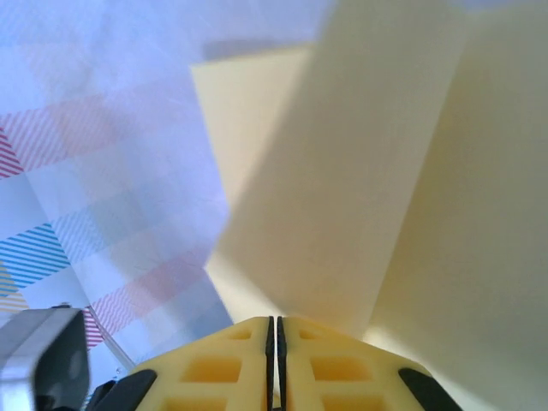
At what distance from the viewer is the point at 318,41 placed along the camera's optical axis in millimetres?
69

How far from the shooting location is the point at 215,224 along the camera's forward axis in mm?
134

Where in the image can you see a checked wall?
[51, 240]

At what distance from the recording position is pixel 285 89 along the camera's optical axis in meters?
0.080

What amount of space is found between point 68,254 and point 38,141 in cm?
24.0

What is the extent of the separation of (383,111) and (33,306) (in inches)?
26.10

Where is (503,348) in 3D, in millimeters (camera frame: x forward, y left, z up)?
(68, -48, -29)

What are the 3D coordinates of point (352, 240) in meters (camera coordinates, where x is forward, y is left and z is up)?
(0.078, -0.019, -0.008)

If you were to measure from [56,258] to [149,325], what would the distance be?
36.1 centimetres

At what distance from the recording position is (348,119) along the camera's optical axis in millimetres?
70

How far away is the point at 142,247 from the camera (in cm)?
21.6

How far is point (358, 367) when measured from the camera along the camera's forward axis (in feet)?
0.226

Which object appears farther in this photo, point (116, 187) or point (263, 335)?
point (116, 187)

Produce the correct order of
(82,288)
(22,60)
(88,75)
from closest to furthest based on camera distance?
1. (88,75)
2. (22,60)
3. (82,288)

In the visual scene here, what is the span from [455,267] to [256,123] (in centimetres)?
5.9

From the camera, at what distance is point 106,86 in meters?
0.153

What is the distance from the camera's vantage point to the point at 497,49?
49 millimetres

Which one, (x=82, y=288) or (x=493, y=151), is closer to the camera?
(x=493, y=151)
